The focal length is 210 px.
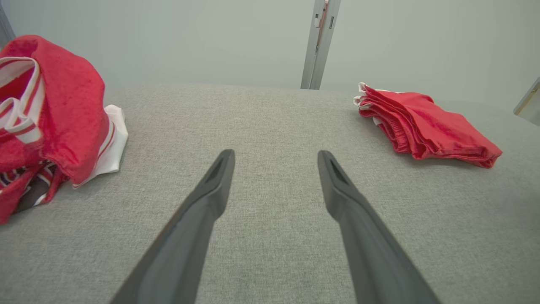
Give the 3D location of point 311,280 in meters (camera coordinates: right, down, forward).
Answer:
(0.034, 0.109, 0.164)

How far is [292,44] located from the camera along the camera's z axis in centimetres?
69.3

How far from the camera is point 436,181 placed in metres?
0.249

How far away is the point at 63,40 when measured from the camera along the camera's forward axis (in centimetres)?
63.8

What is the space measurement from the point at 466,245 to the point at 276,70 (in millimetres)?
682

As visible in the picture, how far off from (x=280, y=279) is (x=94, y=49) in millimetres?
889

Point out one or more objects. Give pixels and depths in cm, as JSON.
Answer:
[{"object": "folded garment", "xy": [425, 126], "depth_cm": 26.7}]

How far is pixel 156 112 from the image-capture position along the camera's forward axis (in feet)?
1.073

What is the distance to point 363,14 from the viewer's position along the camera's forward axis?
654 millimetres

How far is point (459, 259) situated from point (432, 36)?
816mm

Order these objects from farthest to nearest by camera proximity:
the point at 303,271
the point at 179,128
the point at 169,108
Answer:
the point at 169,108
the point at 179,128
the point at 303,271

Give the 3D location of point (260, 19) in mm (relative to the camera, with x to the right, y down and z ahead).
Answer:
(-29, -400, 644)

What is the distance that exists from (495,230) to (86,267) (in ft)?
1.279

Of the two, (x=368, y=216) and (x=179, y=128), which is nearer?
(x=368, y=216)

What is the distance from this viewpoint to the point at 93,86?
0.665 feet

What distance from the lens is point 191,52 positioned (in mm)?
689

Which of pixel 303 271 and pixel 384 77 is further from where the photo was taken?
pixel 384 77

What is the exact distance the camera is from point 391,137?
0.293m
